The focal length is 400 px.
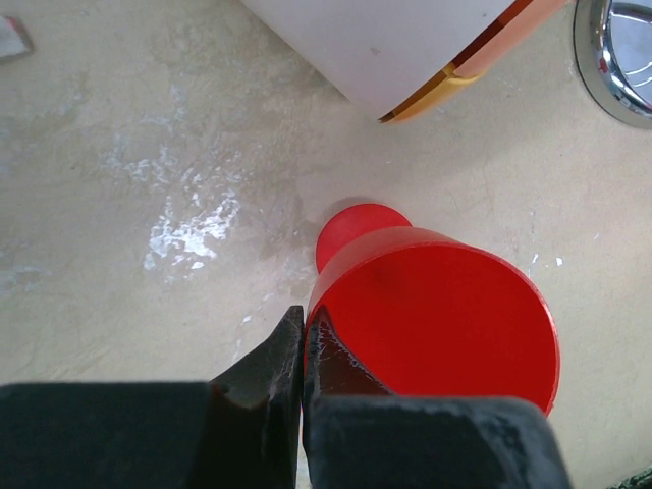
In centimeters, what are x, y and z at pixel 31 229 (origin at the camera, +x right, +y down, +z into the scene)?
(-20.1, -1.2, 26.2)

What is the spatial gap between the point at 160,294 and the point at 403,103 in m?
0.223

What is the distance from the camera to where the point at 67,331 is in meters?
0.277

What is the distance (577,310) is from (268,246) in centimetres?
26.1

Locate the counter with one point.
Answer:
[122,153]

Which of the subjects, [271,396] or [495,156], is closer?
[271,396]

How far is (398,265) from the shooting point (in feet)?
0.620

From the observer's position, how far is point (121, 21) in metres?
0.248

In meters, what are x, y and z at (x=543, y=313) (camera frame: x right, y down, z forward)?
(0.069, 0.021, 0.128)

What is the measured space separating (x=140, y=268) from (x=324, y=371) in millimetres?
233

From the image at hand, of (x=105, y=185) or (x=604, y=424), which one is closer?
(x=105, y=185)

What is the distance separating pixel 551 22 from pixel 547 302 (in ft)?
0.699

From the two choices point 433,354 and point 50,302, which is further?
point 50,302

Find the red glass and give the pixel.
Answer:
(438, 316)

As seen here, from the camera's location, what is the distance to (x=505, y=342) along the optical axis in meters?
0.148

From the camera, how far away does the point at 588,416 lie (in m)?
0.351

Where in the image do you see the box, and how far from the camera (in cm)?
[408,51], 10.6 cm

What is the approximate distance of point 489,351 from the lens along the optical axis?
0.155 metres

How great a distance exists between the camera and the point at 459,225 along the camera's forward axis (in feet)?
0.995

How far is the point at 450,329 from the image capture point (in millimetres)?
172
